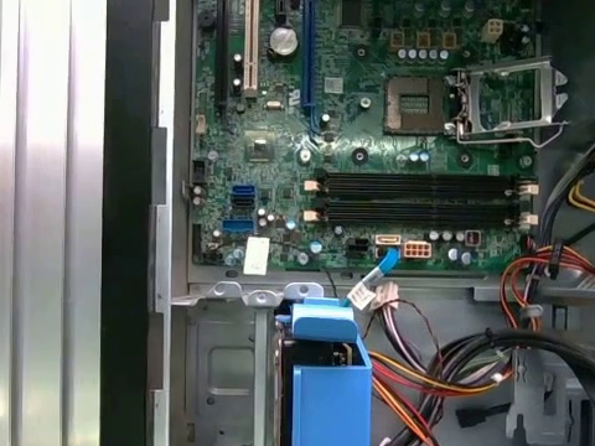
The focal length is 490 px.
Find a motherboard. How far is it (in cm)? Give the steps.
Location: (367, 110)
Edges: (192, 126), (537, 126)
Apparent size = 537 − 192 = 345 px
Actual size ≈ 23.6 cm
Depth = focal length × actual size / apparent size = 490 × 23.6 / 345 = 33.5 cm
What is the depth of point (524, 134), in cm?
33.9
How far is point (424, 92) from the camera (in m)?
0.35
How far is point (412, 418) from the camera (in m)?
0.30
